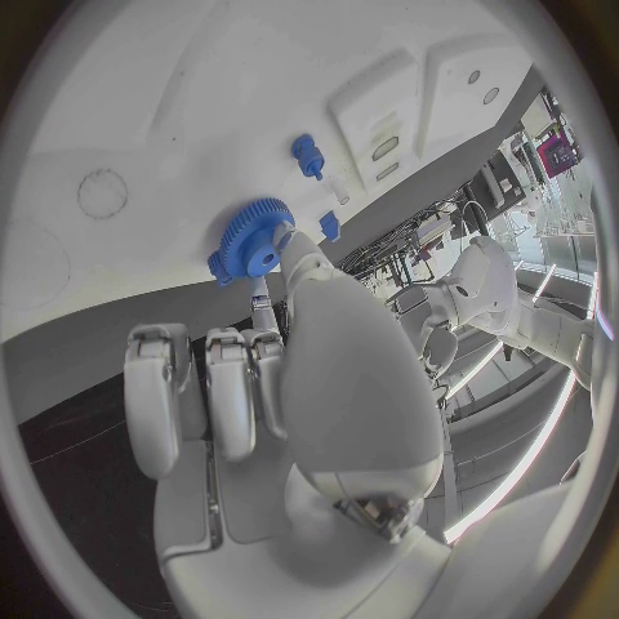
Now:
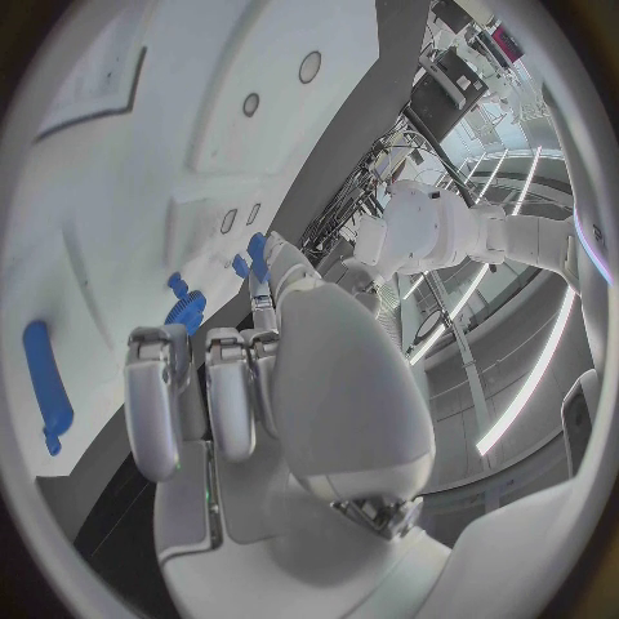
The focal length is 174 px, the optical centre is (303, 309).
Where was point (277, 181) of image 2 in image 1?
[410, 163]
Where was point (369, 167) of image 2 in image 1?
[419, 224]
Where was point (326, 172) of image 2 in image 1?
[406, 200]
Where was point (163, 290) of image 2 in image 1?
[284, 142]
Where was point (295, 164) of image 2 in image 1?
[421, 163]
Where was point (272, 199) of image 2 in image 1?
[393, 178]
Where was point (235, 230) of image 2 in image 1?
[370, 170]
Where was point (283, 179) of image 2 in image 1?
[410, 167]
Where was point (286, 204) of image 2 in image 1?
[377, 203]
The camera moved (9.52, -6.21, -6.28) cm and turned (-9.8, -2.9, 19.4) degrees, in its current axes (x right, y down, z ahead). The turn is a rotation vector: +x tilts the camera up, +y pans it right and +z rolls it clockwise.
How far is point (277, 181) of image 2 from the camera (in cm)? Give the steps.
In image 1: (410, 163)
Lens distortion: too large to triangulate
Estimated depth ~ 16.9 cm
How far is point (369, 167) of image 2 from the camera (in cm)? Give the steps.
In image 1: (419, 224)
Lens distortion: too large to triangulate
Estimated depth ~ 48.2 cm
